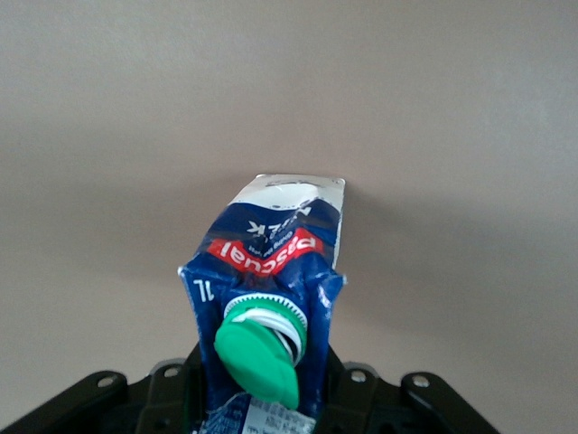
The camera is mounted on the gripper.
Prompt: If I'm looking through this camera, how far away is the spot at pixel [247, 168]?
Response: 29.3 centimeters

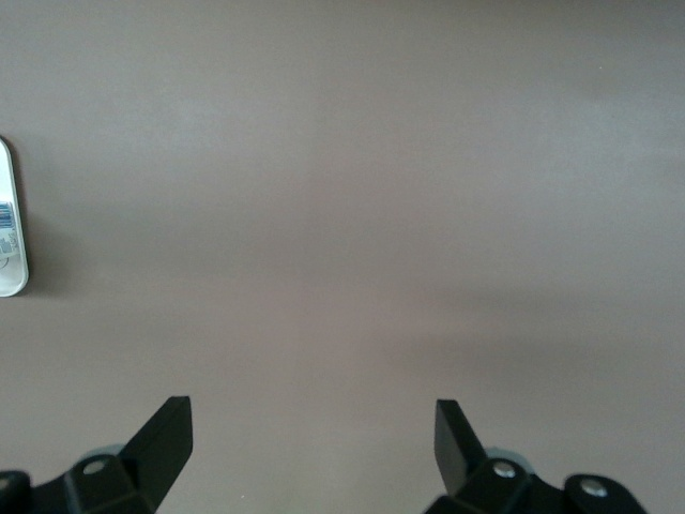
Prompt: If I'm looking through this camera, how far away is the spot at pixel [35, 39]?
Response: 51.2 centimeters

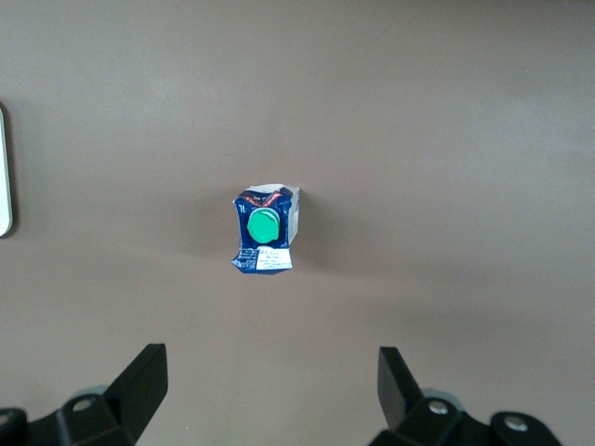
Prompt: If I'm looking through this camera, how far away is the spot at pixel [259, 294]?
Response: 56.8 centimeters

